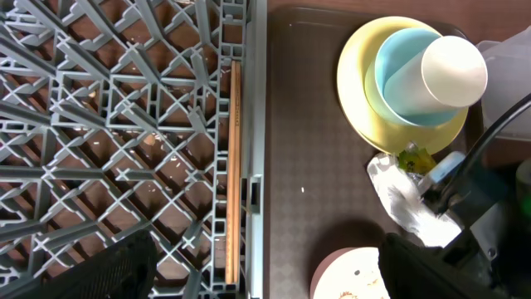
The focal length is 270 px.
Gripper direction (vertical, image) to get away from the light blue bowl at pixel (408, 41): down.
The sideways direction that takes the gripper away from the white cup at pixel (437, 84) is left.
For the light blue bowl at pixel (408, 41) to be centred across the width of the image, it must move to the left.
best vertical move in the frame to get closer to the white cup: up
